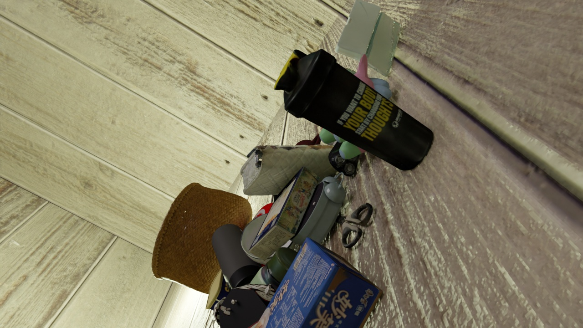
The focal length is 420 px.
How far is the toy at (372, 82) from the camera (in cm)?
77.0
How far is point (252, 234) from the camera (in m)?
0.85
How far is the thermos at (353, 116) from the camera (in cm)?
57.2
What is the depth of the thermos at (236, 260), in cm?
92.9
